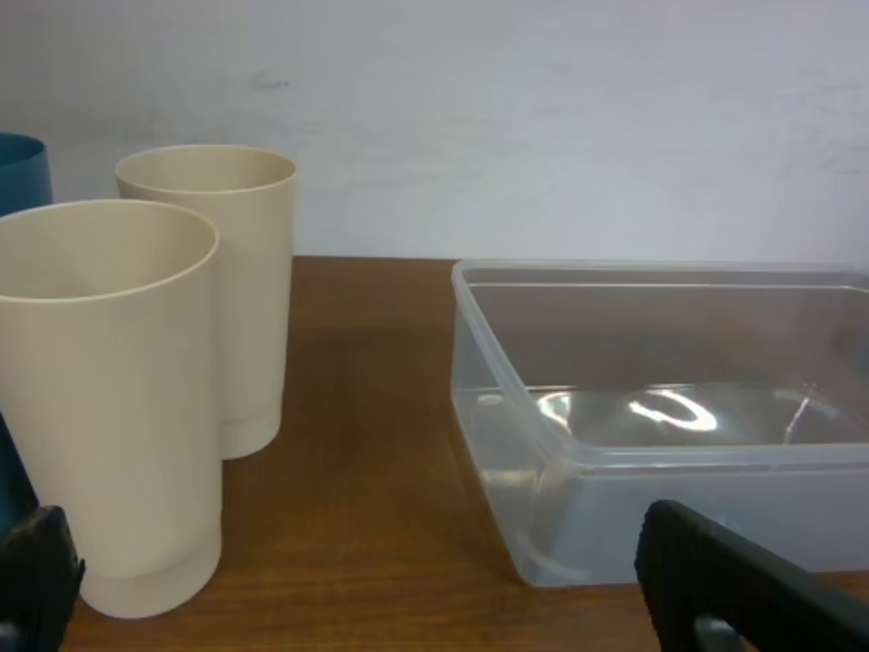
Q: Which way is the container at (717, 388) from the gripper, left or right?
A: right
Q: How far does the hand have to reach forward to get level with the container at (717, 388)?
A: 31.2 centimetres
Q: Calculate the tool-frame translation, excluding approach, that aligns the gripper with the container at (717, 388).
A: right by 27.2 centimetres / down by 16.7 centimetres
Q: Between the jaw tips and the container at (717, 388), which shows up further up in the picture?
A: the container at (717, 388)
